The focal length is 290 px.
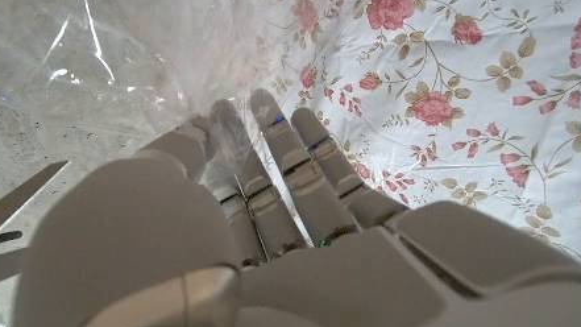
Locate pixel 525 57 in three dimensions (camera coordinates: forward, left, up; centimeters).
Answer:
(46.9, -32.1, 13.5)

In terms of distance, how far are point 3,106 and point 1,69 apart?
74 millimetres

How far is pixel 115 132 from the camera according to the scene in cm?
79.3

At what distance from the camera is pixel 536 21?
446 millimetres

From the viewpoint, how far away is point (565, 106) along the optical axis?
1.512ft

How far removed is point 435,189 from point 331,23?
1.219ft

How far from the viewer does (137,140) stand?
0.851 metres

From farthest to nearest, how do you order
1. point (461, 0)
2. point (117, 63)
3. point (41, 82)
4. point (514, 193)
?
point (117, 63)
point (41, 82)
point (514, 193)
point (461, 0)

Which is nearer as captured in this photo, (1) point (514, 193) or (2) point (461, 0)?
(2) point (461, 0)

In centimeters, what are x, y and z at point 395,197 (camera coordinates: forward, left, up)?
(68.6, -22.6, -7.0)

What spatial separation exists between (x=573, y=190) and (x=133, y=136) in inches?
37.65

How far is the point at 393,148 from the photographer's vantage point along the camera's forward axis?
2.099 ft

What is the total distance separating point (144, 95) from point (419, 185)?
0.757 metres

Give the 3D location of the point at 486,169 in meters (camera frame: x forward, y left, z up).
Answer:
(0.552, -0.326, -0.011)

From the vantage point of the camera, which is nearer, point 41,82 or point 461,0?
point 461,0

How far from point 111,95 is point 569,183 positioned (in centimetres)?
96.3

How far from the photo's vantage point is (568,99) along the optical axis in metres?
0.456

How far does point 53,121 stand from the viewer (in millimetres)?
666

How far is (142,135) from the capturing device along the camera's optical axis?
0.859 metres

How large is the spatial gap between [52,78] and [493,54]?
0.891 metres

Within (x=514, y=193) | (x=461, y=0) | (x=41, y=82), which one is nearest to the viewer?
(x=461, y=0)

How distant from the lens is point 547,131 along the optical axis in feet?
1.587

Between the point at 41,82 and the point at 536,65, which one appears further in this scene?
the point at 41,82
